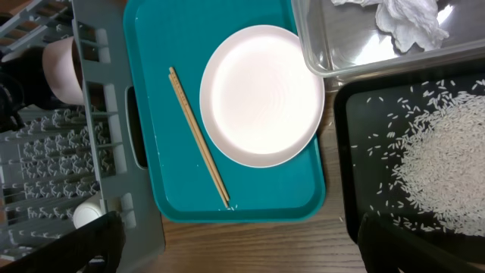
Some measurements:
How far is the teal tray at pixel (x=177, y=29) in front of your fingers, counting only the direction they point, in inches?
14.7 in ahead.

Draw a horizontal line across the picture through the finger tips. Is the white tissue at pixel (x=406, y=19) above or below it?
The white tissue at pixel (x=406, y=19) appears above the finger tips in the picture.

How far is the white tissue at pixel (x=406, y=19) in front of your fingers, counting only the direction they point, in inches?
7.3 in ahead.

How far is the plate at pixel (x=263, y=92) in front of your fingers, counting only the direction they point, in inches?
10.6 in ahead.

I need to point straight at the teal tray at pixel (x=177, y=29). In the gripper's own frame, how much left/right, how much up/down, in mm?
The gripper should go 107 mm to the left and 62 mm up.

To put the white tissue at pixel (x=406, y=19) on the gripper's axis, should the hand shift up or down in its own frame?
Go up.

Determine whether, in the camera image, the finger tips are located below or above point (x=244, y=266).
In the camera image, the finger tips are above point (x=244, y=266).

